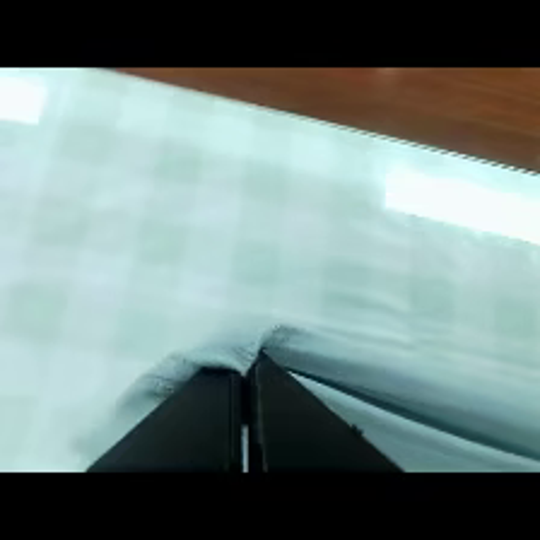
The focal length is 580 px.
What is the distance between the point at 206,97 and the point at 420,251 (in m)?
0.24

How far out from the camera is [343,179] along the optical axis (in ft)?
1.70

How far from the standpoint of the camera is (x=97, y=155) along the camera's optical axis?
19.03 inches

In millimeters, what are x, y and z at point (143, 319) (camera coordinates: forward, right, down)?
(438, -82, 30)

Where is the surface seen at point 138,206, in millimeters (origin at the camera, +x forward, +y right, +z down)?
(473, -92, -60)

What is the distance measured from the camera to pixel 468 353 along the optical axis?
1.567 ft

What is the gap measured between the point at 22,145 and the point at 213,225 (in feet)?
0.55

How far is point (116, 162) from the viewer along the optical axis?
484 mm

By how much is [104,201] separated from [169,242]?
6.3 centimetres

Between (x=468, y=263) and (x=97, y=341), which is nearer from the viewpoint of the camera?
(x=97, y=341)

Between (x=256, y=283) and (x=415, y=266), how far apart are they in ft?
0.47

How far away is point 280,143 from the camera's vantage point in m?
0.52

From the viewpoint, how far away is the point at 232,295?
1.505 feet

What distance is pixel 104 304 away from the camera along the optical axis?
0.44 metres

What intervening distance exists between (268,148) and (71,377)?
0.26m

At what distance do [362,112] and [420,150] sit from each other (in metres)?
0.07

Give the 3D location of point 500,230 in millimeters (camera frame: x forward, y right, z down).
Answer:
(528, 227, -45)

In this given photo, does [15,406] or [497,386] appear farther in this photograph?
[497,386]

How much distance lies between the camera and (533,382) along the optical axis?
47.9 cm

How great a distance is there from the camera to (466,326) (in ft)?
1.60

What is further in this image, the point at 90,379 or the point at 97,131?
the point at 97,131
